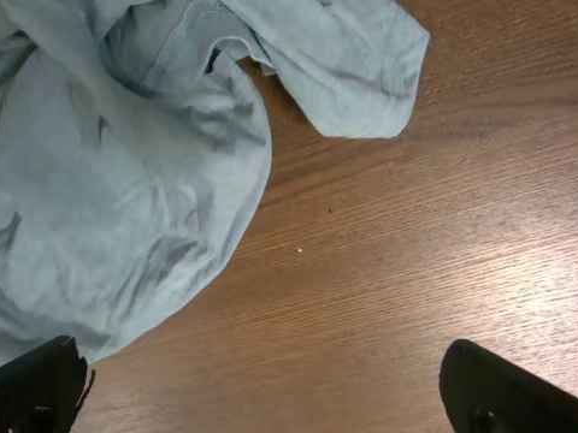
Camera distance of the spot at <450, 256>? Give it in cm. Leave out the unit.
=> 24.5
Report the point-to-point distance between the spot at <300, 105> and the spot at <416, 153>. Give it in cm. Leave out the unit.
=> 7.3
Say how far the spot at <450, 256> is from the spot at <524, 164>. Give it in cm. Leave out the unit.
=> 6.7
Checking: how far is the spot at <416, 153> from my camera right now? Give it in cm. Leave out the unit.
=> 23.2
